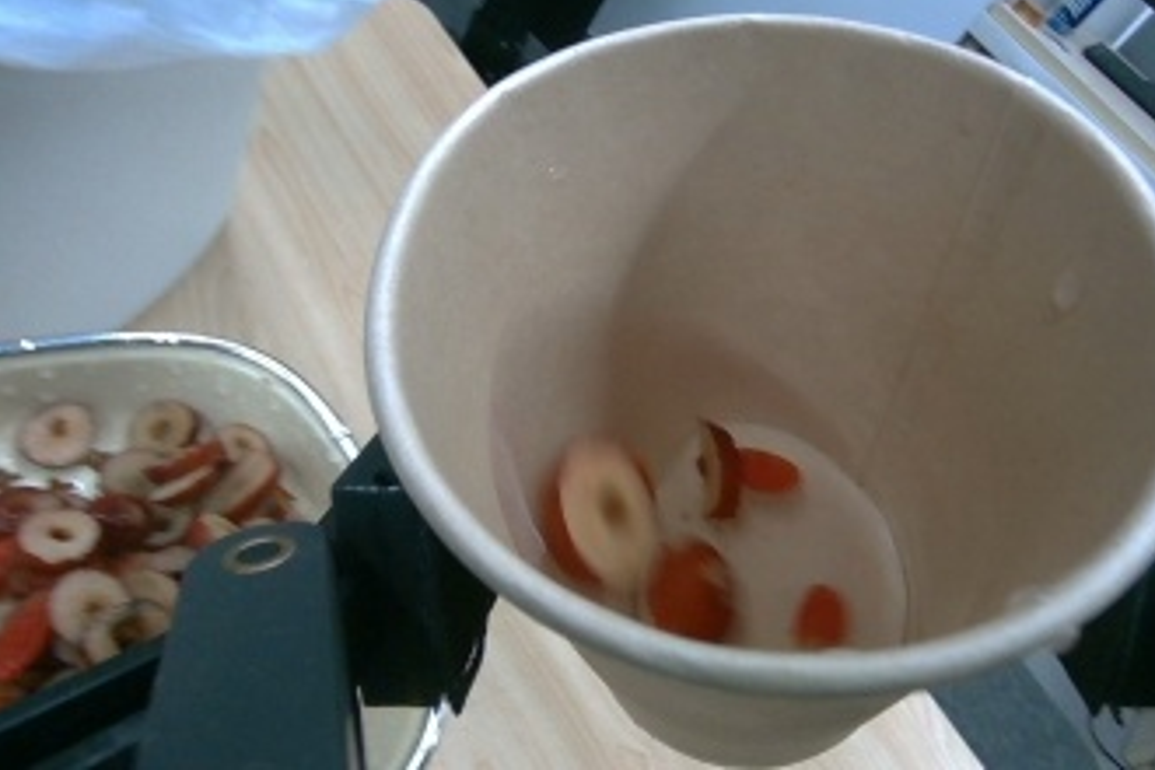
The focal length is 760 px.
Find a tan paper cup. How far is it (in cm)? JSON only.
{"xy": [782, 390], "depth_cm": 15.5}
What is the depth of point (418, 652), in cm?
7.6
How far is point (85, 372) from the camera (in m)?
0.192
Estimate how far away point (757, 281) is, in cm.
13.3
